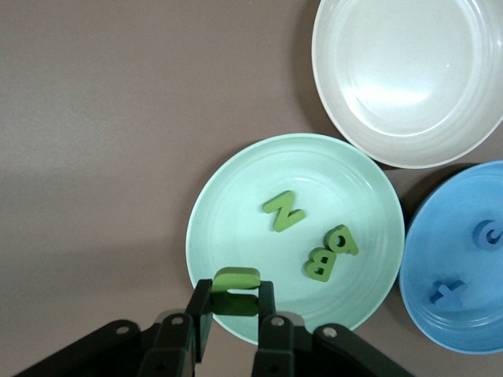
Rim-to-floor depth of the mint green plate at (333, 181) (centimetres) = 2.2
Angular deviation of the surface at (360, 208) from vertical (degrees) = 69
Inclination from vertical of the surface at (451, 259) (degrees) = 89
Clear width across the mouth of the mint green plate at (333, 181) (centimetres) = 18.4
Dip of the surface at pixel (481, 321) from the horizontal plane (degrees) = 25
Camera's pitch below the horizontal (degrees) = 80
